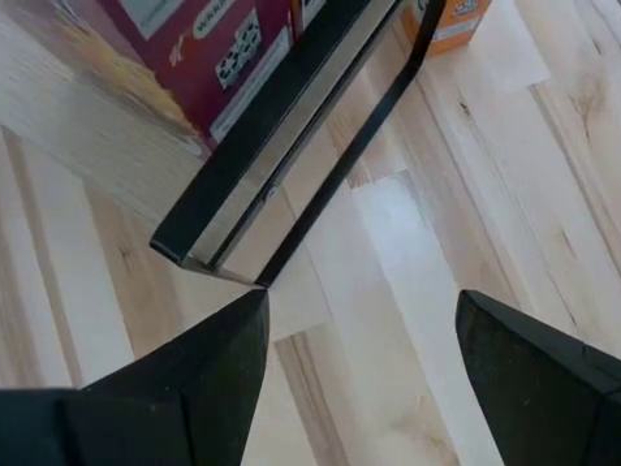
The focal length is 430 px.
Laterally, the orange box located at (456, 30) lies away from the gripper tips by 81mm to the right.
Depth-wise, along the approach, the orange box located at (456, 30) lies in front of the fingers by 235mm.
